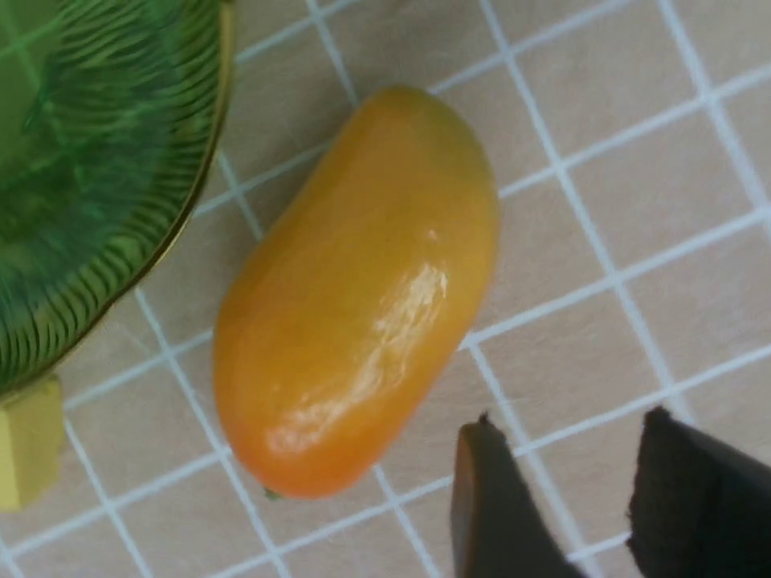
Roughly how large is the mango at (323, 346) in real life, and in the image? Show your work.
Physical size ≈ 11.4 cm
Endpoints: (241, 462), (474, 136)
Apparent size = √((474 - 241)² + (462 - 136)²) = 401 px
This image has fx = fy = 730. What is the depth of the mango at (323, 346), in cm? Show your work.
Distance from the camera = focal length × physical size / apparent size = 730 × 11.4 / 401 = 20.8 cm
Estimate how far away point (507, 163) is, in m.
0.226
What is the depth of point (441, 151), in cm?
19.8
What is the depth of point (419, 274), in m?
0.196
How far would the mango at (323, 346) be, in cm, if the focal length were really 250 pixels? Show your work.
Distance from the camera = focal length × physical size / apparent size = 250 × 11.4 / 401 = 7.1 cm
